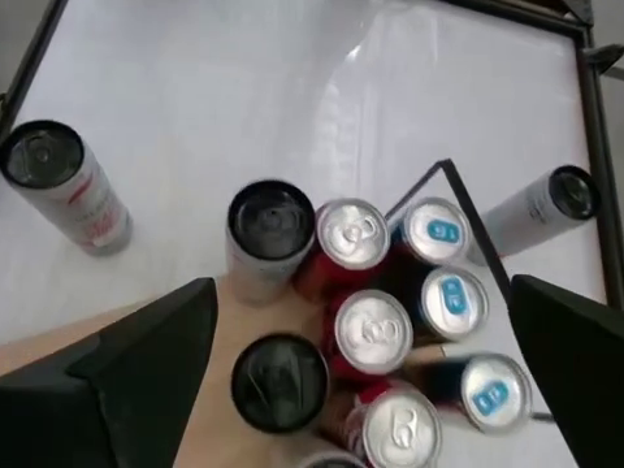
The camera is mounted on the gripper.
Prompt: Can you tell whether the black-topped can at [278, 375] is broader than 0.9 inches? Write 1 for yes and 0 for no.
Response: 1

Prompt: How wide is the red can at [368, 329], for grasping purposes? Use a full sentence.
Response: The estimated width of the red can at [368, 329] is 2.4 inches.

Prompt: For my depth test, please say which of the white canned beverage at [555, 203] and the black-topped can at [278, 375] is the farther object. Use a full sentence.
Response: When the white canned beverage at [555, 203] and the black-topped can at [278, 375] are compared by camera distance, the farther is the white canned beverage.

